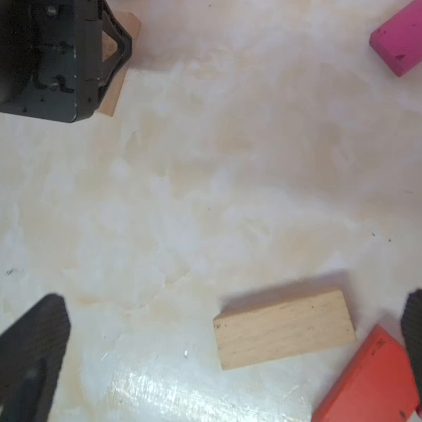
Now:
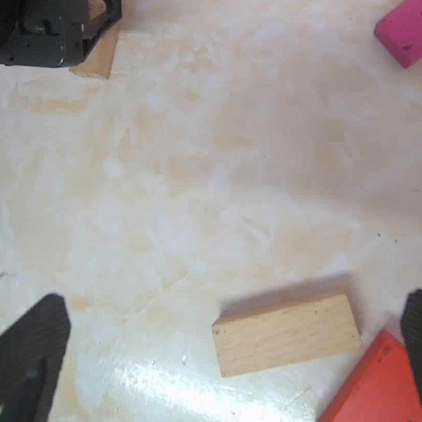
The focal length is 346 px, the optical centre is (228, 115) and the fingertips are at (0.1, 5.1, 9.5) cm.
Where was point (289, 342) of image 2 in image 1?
[286, 336]
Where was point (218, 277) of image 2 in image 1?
[219, 274]
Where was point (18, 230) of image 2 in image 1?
[27, 228]
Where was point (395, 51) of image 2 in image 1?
[389, 60]
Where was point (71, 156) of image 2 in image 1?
[79, 157]
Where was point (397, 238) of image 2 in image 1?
[390, 238]
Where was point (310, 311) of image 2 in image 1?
[307, 306]
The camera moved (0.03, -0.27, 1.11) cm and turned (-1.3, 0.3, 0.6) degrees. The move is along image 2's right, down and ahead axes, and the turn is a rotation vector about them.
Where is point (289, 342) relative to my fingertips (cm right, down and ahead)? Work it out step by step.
In image 1: (286, 336)
Lens distortion: small
Without the rotation = (286, 336) rotated by (1.3, -0.3, -0.6) degrees = (286, 324)
Disparity in y = 324 - 342 = -18 px
Pixels from centre = 324 - 115 = 209 px
Depth = (focal length · move down - pixels from centre · move ahead) / disparity = (346 · (-0.27) - 209 · 1.11) / (-18) = (-93.42 - 231.99) / (-18) = -325.41 / (-18) = 18.1 cm
Right of the camera ≈ 3.2 cm
Down from the camera ≈ 11.1 cm
Offset = (right, down, depth) - fingertips = (3.2, 11.1, 18.1) - (0.1, 5.1, 9.5) = (3.1, 6.0, 8.6) cm
Would closing now pinch that exact spot? no
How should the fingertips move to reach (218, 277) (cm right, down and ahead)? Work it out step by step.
In image 1: (219, 274)
Lens distortion: small
Without the rotation = (219, 274) rotated by (1.3, -0.3, -0.6) degrees = (219, 265)
Disparity in y = 265 - 277 = -12 px
Pixels from centre = 265 - 115 = 150 px
Depth = (focal length · move down - pixels from centre · move ahead) / disparity = (346 · (-0.27) - 150 · 1.11) / (-12) = (-93.42 - 166.5) / (-12) = -259.92 / (-12) = 21.7 cm
Right of the camera ≈ -0.6 cm
Down from the camera ≈ 9.5 cm
Offset = (right, down, depth) - fingertips = (-0.6, 9.5, 21.7) - (0.1, 5.1, 9.5) = (-0.7, 4.4, 12.2) cm
Would closing now pinch that exact spot? no
